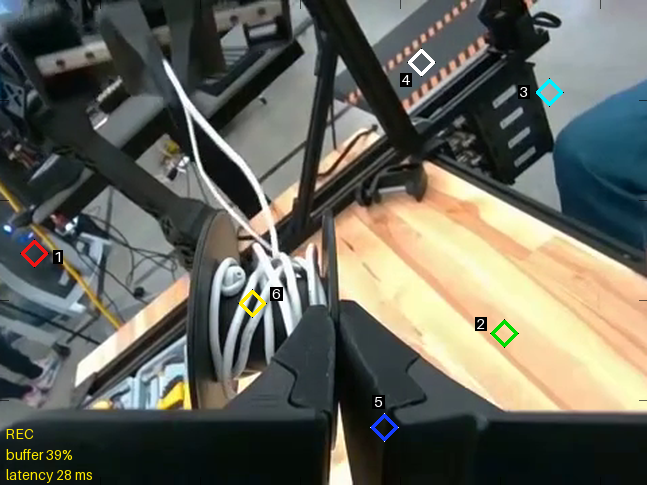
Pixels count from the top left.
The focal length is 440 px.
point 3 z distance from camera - 1.81 metres.
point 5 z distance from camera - 0.06 metres.
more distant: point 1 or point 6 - Point 1.
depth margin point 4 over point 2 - 2.09 metres.
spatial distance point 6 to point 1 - 2.23 metres.
